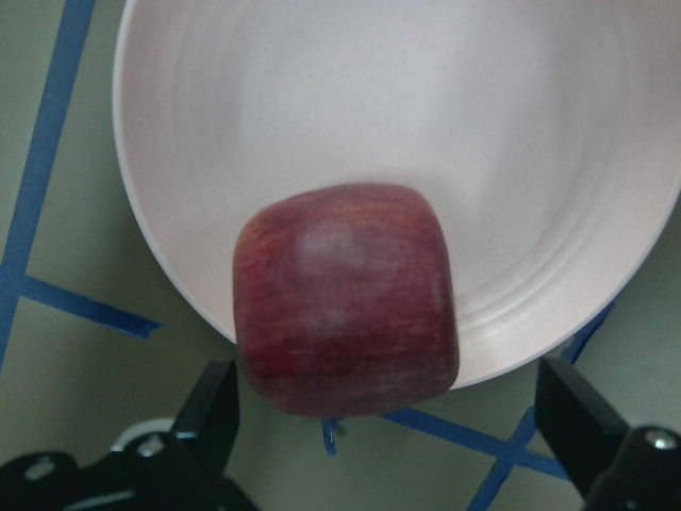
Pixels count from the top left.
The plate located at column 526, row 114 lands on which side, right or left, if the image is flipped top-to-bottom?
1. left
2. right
2
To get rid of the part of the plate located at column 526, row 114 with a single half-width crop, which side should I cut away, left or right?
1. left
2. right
2
